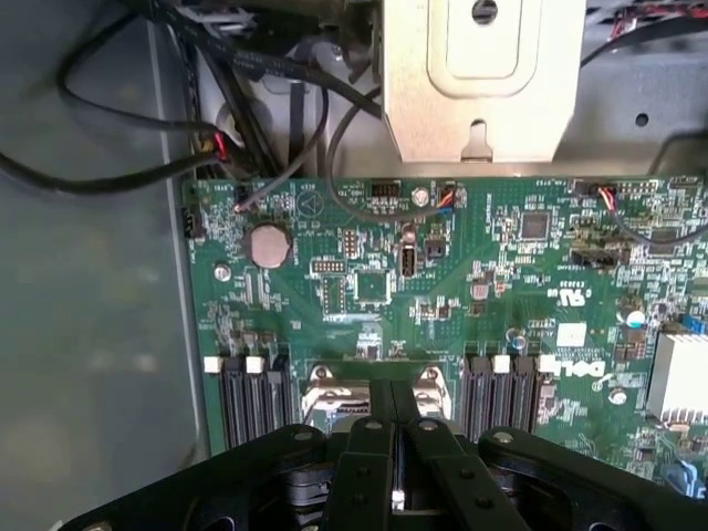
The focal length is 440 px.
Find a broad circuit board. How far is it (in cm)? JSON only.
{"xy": [520, 284], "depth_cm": 20.4}
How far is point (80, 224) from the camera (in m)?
0.136
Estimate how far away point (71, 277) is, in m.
0.132
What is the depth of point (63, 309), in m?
0.129
